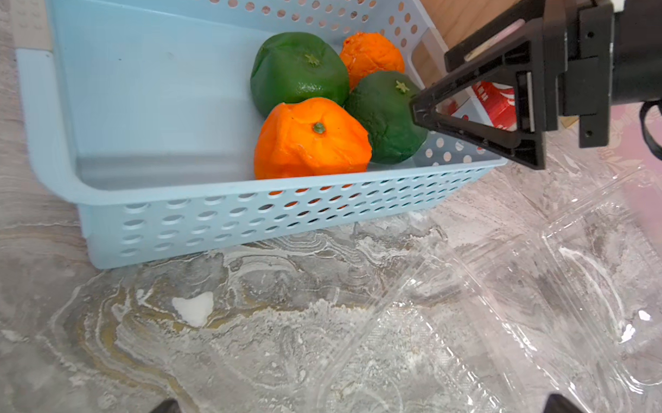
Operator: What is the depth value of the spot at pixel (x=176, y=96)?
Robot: Approximately 271 millimeters.
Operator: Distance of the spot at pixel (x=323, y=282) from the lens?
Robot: Approximately 255 millimeters.
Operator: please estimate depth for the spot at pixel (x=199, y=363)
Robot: Approximately 199 millimeters.
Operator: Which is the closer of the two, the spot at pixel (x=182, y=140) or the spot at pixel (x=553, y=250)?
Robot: The spot at pixel (x=182, y=140).
